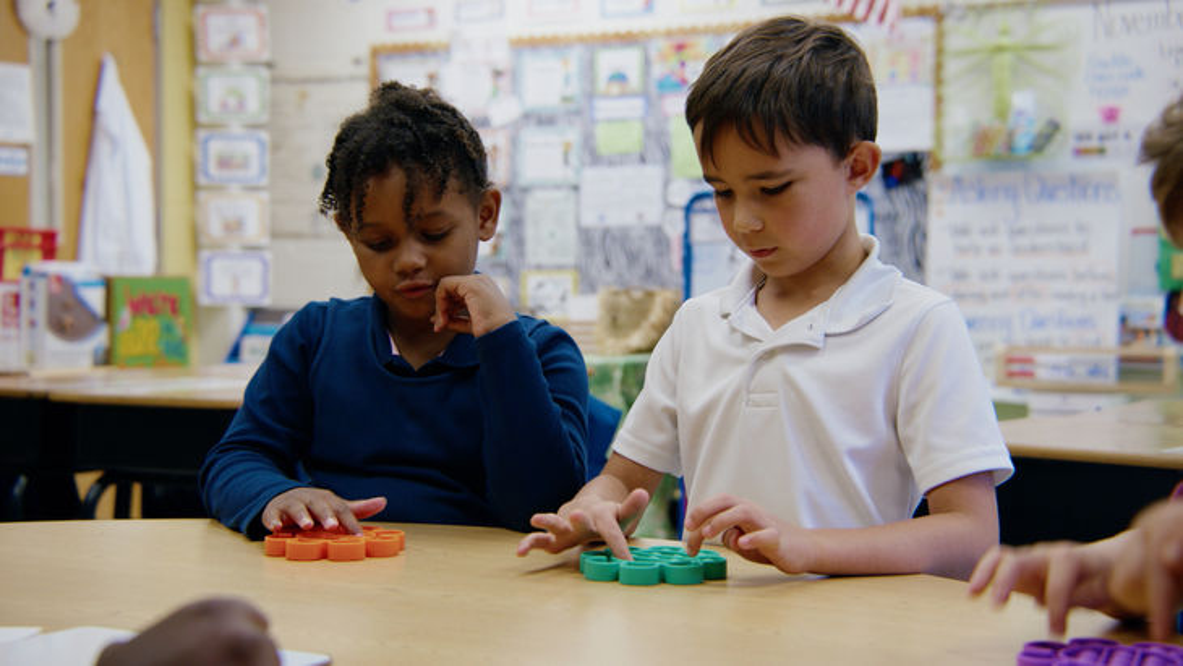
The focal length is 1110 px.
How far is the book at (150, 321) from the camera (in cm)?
332.2
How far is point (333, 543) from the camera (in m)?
1.032
